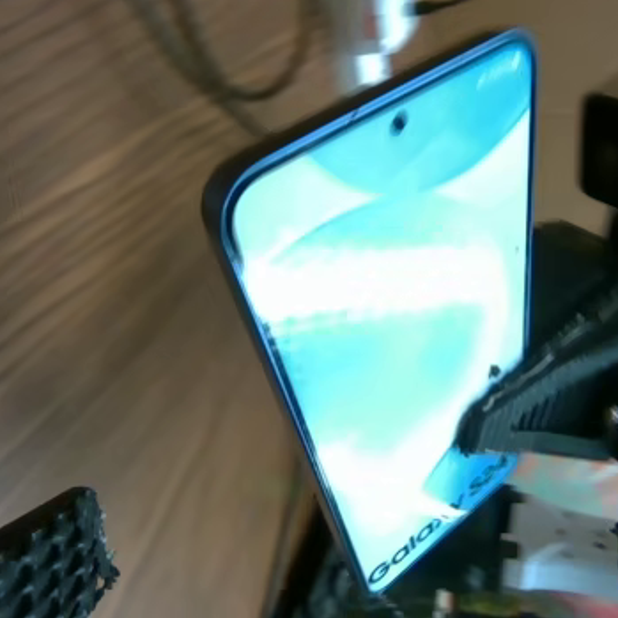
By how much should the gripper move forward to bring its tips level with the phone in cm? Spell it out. three centimetres
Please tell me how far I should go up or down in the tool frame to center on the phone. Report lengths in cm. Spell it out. up: four centimetres
